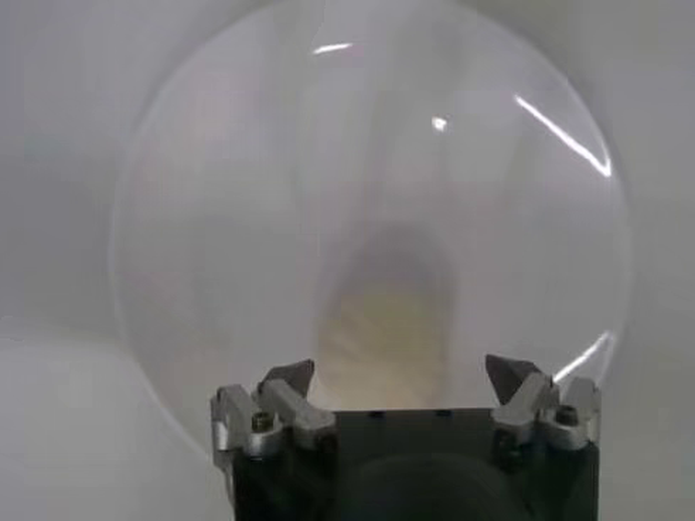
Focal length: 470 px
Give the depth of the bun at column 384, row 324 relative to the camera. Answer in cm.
30 centimeters.
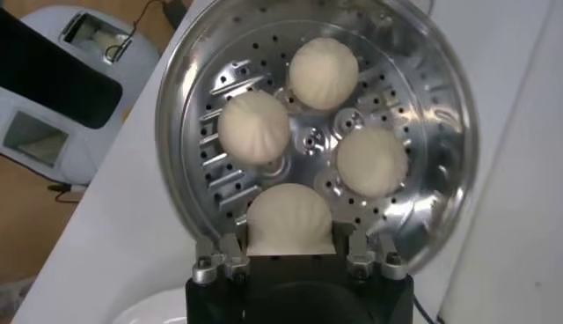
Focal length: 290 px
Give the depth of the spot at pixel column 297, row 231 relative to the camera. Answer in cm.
23 centimeters.
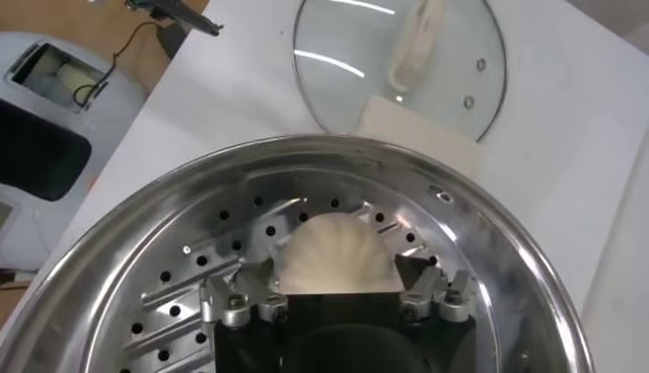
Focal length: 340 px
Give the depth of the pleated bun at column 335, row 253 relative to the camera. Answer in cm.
23 centimeters.
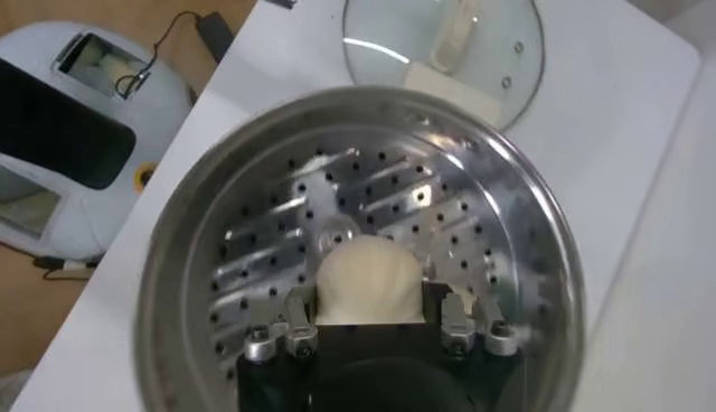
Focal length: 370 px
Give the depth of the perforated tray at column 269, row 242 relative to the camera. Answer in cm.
31 centimeters.
